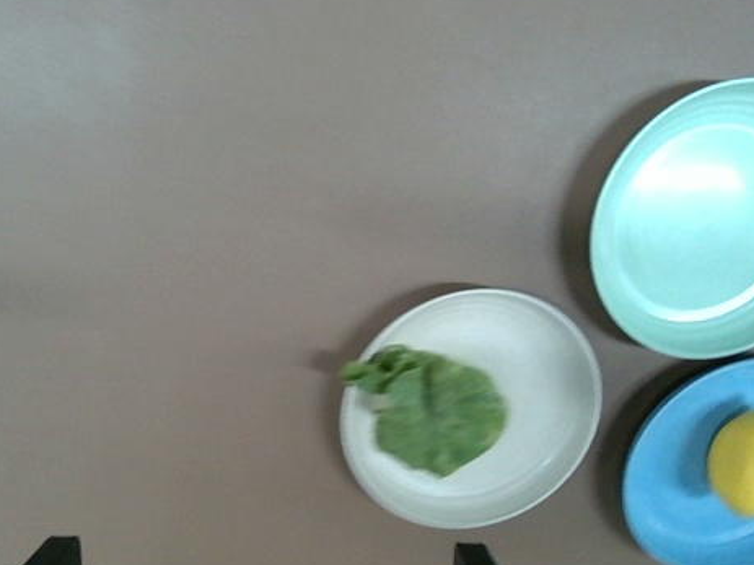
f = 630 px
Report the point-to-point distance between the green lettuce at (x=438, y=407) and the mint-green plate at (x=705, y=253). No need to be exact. Roughly 9 inches
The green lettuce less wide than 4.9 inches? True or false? True
